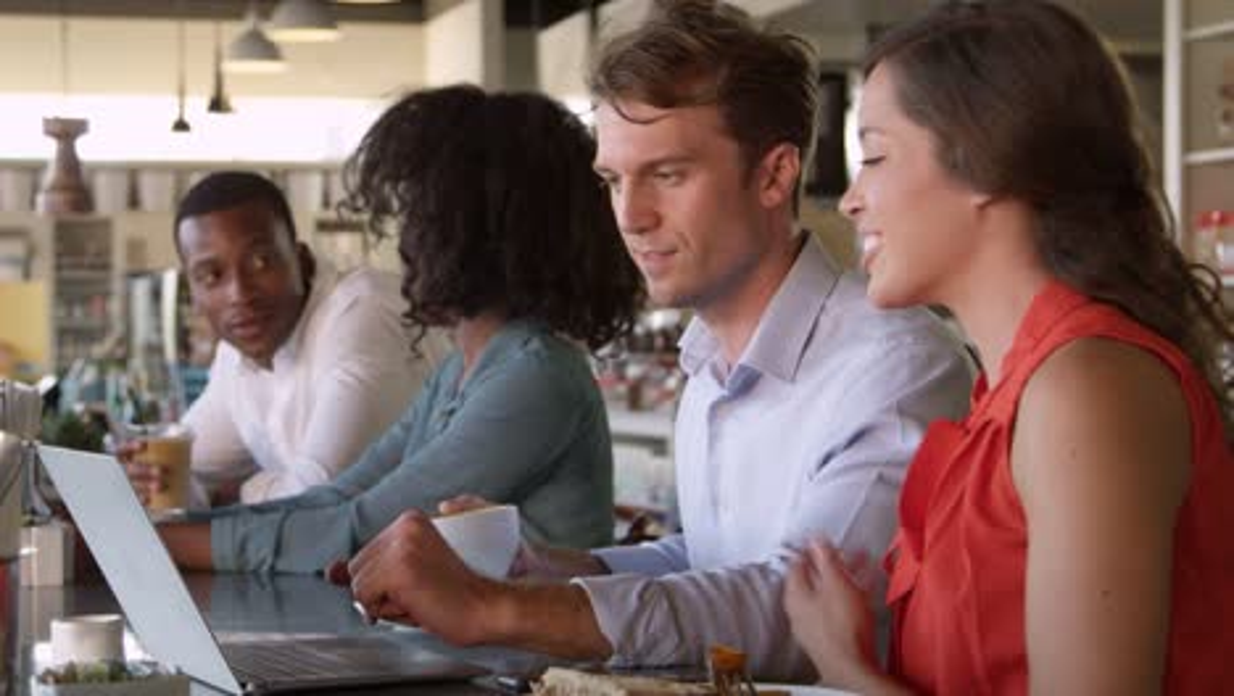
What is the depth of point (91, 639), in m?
1.89
